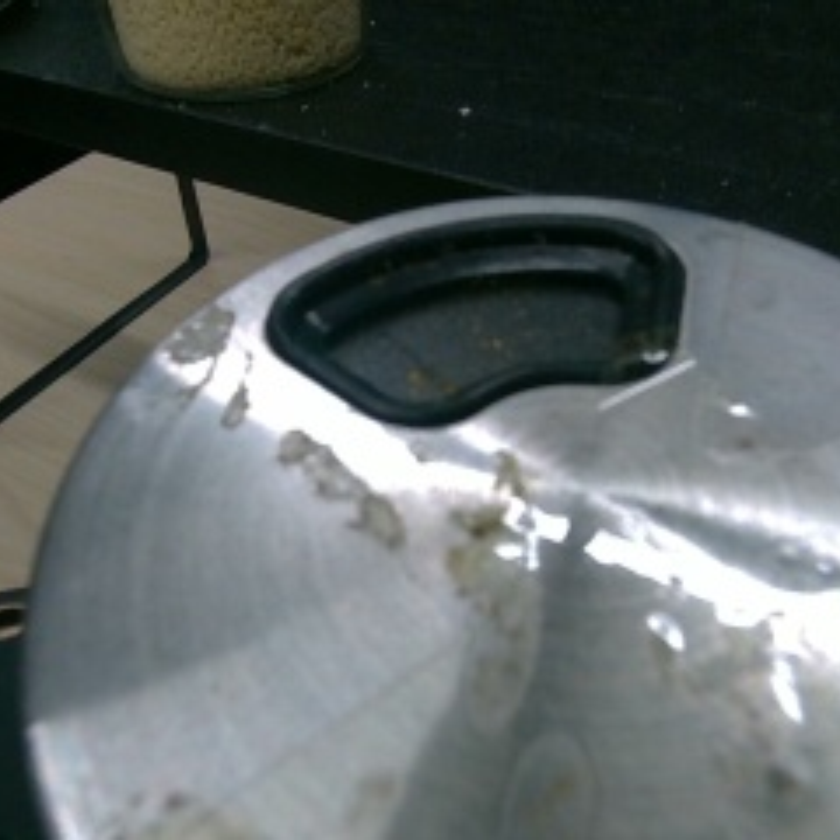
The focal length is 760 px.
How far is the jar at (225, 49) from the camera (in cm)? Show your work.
True size ~ 5.0 cm
Edges: (117, 49), (358, 49)
Size in pixels = 358 - 117 = 241 px
Depth = focal length * true size / size in pixels = 760 * 5.0 / 241 = 15.8 cm
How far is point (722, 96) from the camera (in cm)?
15.4
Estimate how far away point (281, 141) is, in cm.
14.7
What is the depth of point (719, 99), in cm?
15.3
